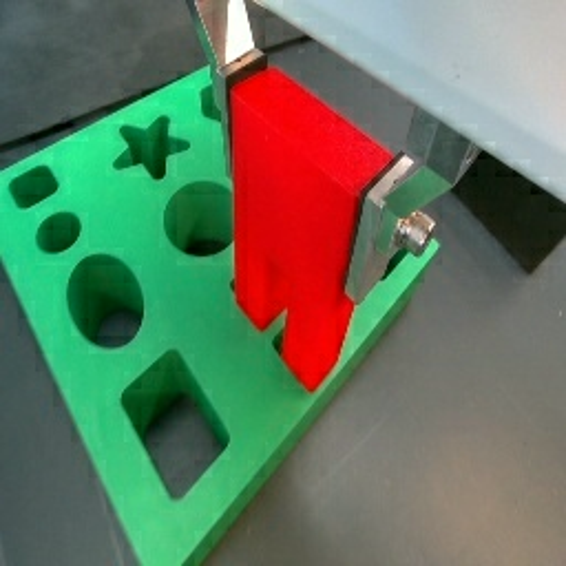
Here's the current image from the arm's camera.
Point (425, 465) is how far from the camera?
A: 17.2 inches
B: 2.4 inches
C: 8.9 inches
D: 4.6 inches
C: 8.9 inches
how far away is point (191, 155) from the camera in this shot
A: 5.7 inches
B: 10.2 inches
B: 10.2 inches
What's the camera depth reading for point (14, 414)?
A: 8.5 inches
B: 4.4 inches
A: 8.5 inches
